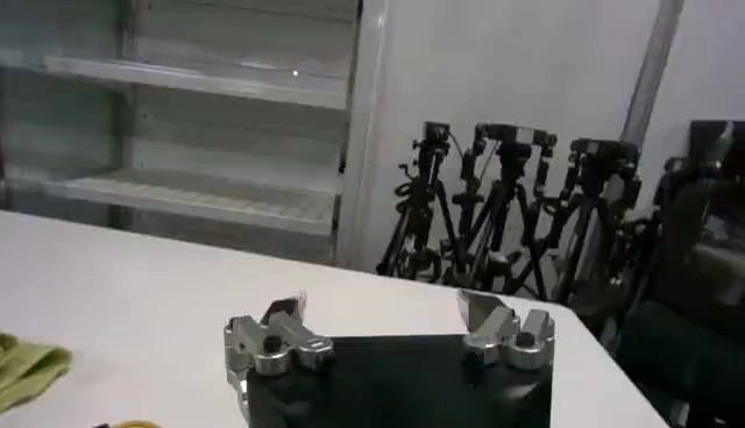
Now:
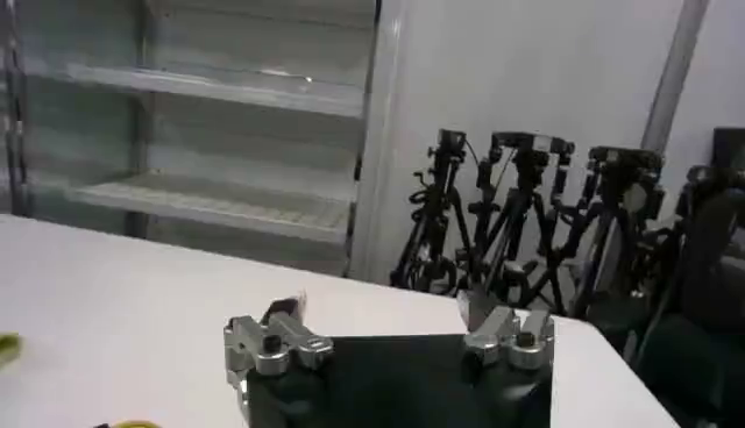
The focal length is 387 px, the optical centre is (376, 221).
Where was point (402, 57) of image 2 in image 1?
[386, 50]
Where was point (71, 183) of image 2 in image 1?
[51, 177]
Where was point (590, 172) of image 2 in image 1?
[571, 164]
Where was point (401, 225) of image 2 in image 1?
[386, 216]
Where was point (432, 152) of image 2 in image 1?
[417, 145]
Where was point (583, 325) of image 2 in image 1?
[565, 311]
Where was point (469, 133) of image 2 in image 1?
[453, 125]
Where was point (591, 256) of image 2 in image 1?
[573, 246]
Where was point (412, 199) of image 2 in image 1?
[398, 191]
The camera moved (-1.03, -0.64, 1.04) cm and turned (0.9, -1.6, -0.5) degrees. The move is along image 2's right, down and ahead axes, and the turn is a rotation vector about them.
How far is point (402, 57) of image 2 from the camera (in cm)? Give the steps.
Same point in image 1: (386, 50)
Lens distortion: small
Without the rotation = (386, 50) rotated by (-0.9, 1.6, 0.5) degrees = (398, 57)
Disparity in x = 398 - 402 = -4 px, too small to triangulate
Depth ≈ 150.8 cm
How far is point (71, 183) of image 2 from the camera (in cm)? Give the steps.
Same point in image 1: (51, 177)
Lens distortion: small
Without the rotation = (51, 177) rotated by (-0.9, 1.6, 0.5) degrees = (70, 181)
Disparity in y = 181 - 183 = -2 px, too small to triangulate
Depth ≈ 124.1 cm
